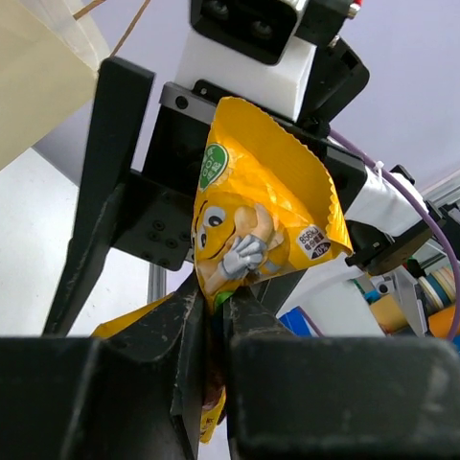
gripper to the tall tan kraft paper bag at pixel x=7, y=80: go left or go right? Left.
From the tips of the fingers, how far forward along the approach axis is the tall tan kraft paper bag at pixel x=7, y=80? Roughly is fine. ~0.16 meters.
